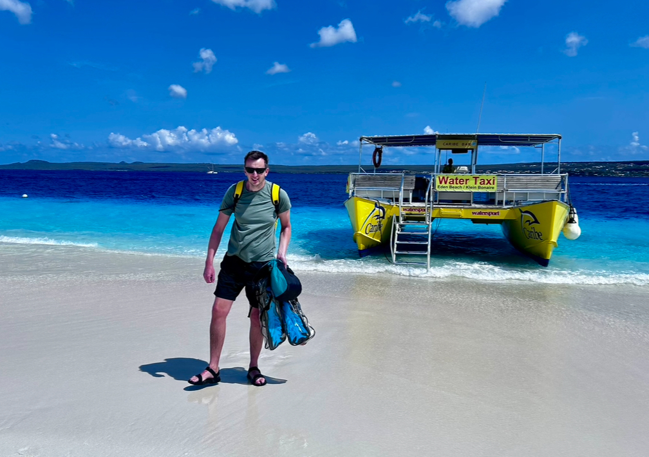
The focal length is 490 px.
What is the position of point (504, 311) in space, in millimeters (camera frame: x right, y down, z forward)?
(2304, 1057, 6336)

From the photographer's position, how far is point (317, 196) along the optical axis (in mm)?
40320

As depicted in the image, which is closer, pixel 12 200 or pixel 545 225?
pixel 545 225

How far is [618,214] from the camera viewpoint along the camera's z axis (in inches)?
986

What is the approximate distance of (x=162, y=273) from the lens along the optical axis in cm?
829

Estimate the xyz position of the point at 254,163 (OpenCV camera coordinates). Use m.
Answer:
(-0.48, -0.44, 3.32)

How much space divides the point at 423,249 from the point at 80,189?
137 ft

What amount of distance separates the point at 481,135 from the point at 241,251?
9.72m

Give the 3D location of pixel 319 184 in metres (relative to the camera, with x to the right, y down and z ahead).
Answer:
(-0.69, -6.01, 66.96)

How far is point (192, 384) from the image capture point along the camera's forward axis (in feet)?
11.4

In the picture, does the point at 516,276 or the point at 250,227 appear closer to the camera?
the point at 250,227

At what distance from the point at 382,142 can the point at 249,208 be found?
30.8ft

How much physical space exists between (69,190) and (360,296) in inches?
1661

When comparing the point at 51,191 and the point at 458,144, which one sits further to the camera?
the point at 51,191

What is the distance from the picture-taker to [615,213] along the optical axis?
25.7m

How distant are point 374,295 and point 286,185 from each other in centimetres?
5781

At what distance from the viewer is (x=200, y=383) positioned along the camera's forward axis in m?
3.45

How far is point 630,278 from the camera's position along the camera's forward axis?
8745 mm

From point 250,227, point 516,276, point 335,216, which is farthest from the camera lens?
point 335,216

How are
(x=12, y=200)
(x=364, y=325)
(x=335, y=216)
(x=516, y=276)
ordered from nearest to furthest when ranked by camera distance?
1. (x=364, y=325)
2. (x=516, y=276)
3. (x=335, y=216)
4. (x=12, y=200)

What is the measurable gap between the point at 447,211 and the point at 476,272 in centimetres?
177

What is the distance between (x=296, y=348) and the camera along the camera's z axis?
14.7 feet

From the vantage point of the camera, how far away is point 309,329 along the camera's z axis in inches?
140
